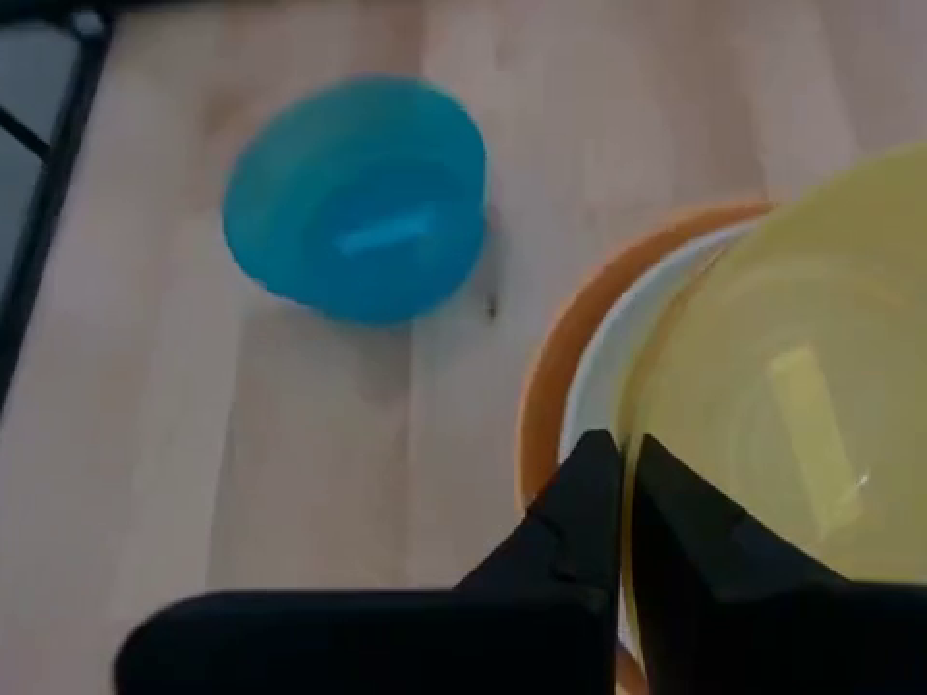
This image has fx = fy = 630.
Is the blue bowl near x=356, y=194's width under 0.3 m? Yes
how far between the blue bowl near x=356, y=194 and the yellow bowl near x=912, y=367 Around 0.276 m
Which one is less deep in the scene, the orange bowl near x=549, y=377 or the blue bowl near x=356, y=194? The orange bowl
